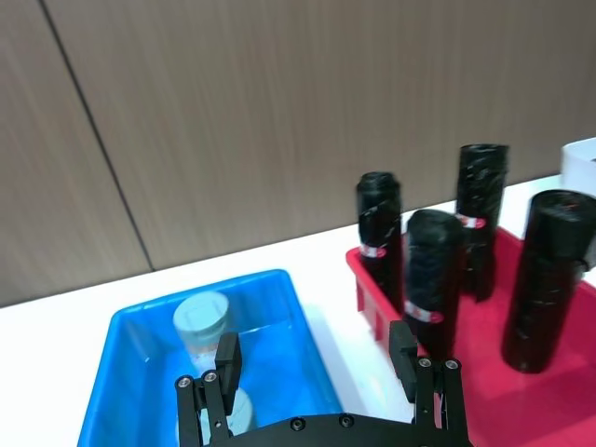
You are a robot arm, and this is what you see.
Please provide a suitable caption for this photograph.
A black gripper is positioned before a blue tray holding pale-lidded containers and a red tray holding dark cylinders.
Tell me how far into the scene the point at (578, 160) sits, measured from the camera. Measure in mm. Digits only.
429
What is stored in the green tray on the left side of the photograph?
The tray on the left is blue rather than green, and it holds containers with pale lids.
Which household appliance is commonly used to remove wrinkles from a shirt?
A clothes iron.
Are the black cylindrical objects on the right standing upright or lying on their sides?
The black cylindrical objects are standing upright.
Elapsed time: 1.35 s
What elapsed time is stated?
The stated elapsed time is 1.35 s.
